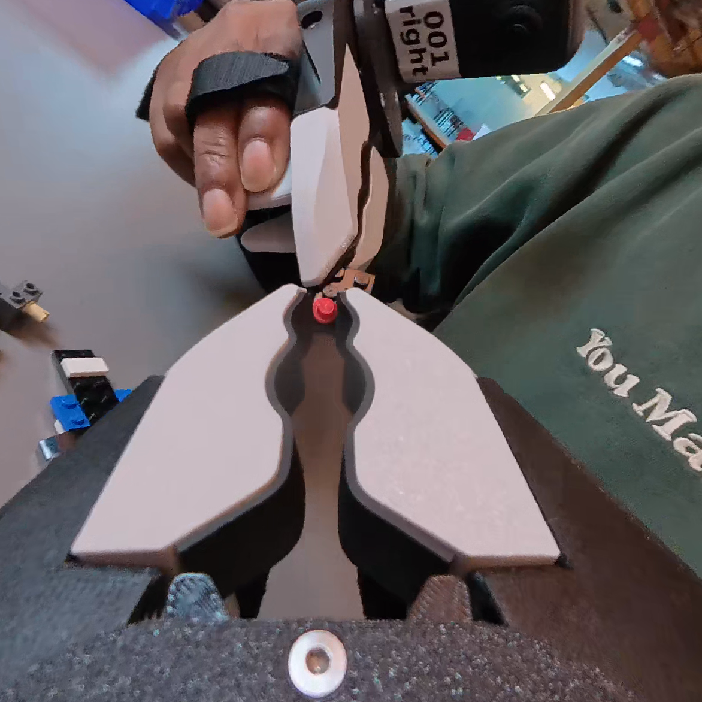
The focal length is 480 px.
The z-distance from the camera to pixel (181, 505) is 6.8 cm.
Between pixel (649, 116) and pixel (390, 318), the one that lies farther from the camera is pixel (649, 116).
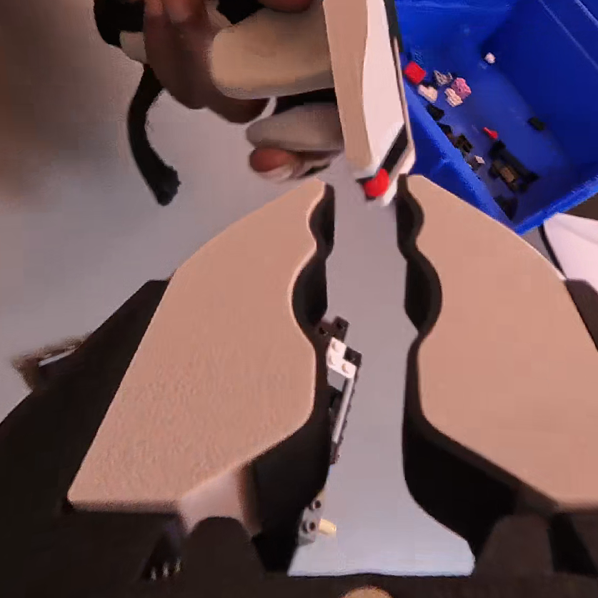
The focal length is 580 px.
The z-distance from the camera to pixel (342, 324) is 29.2 cm.
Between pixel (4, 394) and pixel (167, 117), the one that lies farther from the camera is pixel (167, 117).
